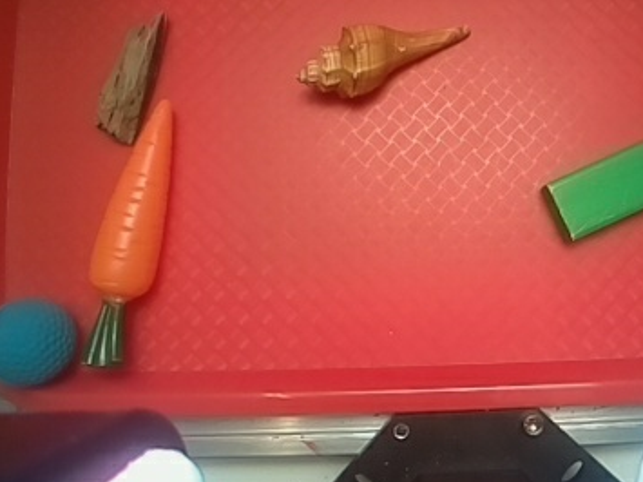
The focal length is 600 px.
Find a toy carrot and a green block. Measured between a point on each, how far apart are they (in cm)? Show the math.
Toy carrot: at (133, 220), depth ≈ 30.0 cm
Green block: at (616, 189), depth ≈ 30.6 cm
Difference across the image ≈ 24.7 cm
Depth difference = 30.6 − 30.0 = 0.6 cm
Total distance = √(difference across the image² + depth difference²) = √(24.7² + 0.6²) = 24.7 cm
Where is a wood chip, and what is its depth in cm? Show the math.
Location: (133, 78)
Edges: (113, 136), (142, 25)
Size in the image = √((142 − 113)² + (136 − 25)²) = 115 px
Real size ≈ 6.3 cm
Distance = focal length × real size ÷ size in the image = 600 × 6.3 ÷ 115 = 32.9 cm
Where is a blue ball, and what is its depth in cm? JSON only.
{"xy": [31, 339], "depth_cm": 28.6}
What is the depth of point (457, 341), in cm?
31.0
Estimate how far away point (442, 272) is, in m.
0.314
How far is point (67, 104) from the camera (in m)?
0.322
